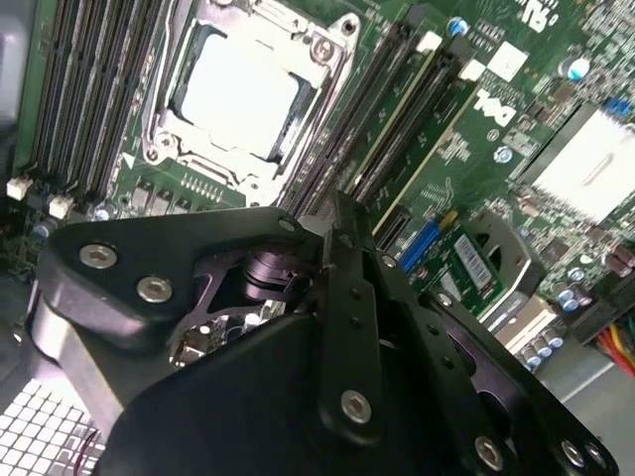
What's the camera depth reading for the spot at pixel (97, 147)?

7.5 inches

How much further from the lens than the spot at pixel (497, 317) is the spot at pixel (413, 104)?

1.0 inches

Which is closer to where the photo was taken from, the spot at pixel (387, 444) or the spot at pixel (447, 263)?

The spot at pixel (387, 444)

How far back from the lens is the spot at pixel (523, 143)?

7.3 inches

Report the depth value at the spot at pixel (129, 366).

2.6 inches

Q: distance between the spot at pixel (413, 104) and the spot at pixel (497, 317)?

3.8 inches

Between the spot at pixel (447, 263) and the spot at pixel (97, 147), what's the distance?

6.9 inches

